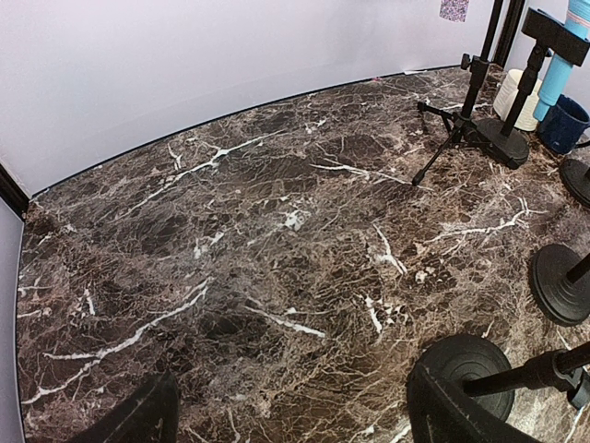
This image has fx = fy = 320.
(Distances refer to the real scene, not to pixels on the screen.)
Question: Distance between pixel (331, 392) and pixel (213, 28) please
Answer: 19.5 inches

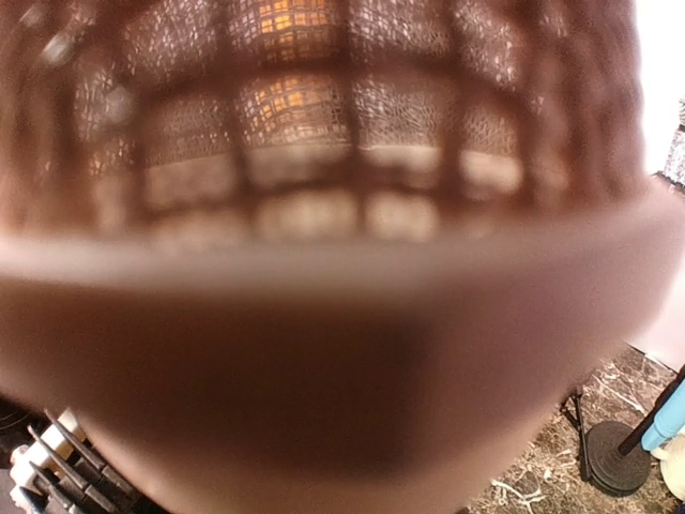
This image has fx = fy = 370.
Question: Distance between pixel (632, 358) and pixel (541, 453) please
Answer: 11.0 inches

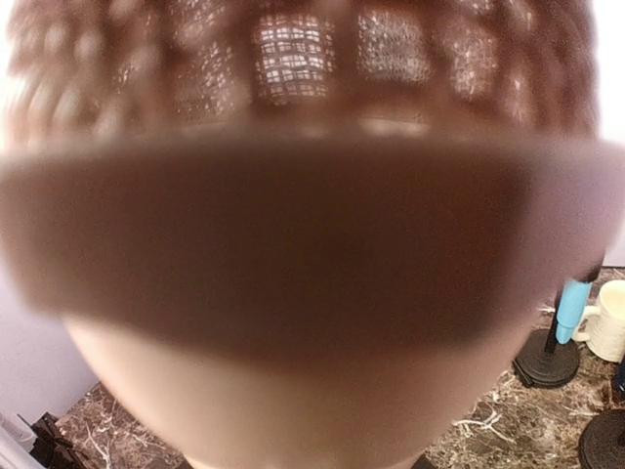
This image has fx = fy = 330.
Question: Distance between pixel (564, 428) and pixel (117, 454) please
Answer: 26.2 inches

